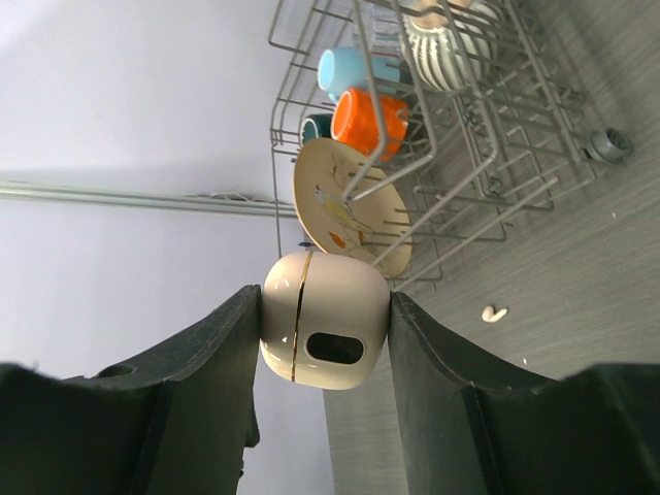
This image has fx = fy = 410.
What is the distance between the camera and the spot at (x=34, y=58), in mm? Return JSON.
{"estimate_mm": 632}
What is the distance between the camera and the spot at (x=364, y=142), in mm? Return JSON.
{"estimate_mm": 561}
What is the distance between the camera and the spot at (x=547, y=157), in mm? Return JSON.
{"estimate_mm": 408}
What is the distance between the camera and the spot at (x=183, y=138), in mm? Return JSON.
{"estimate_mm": 852}
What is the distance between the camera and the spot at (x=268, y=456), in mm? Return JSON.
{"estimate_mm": 885}
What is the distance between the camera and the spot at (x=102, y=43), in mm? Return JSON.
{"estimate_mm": 627}
